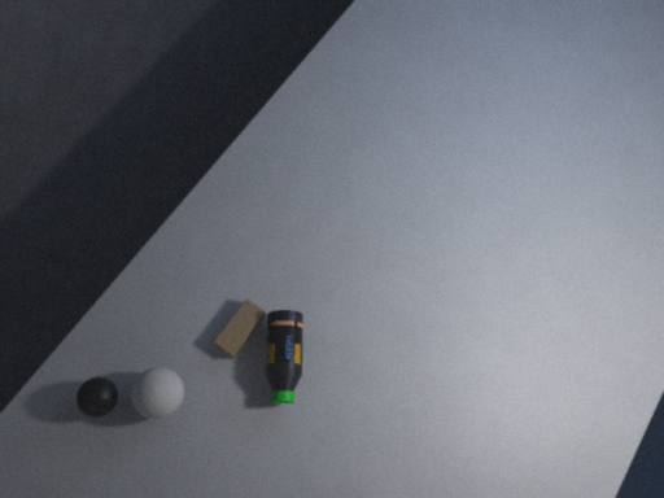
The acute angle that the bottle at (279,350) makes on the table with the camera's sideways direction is 90 degrees.
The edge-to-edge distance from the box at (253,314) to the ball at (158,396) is 0.06 m.
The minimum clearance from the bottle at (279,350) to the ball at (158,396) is 0.11 m.
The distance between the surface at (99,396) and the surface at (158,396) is 0.08 m.
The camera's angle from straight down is 21 degrees.
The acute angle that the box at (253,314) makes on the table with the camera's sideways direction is 56 degrees.
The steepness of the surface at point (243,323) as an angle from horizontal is 0 degrees.
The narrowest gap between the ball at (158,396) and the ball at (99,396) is 0.02 m.
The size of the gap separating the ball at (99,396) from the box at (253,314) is 0.14 m.
